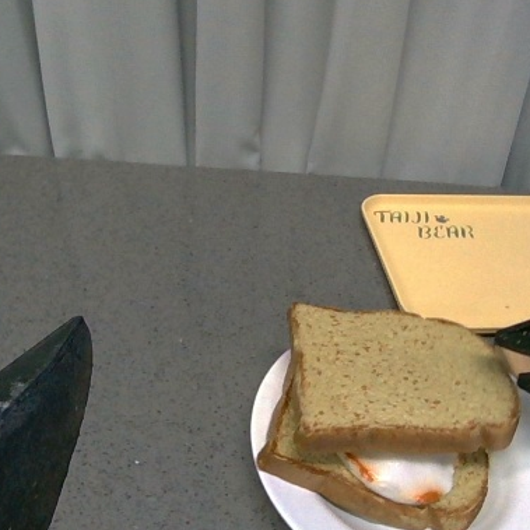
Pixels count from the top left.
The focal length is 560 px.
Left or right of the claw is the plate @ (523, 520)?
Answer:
Right
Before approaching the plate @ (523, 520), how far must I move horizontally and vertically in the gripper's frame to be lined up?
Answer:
13.9 cm right, 24.0 cm down
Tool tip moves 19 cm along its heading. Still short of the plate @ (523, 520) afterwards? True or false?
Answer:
False
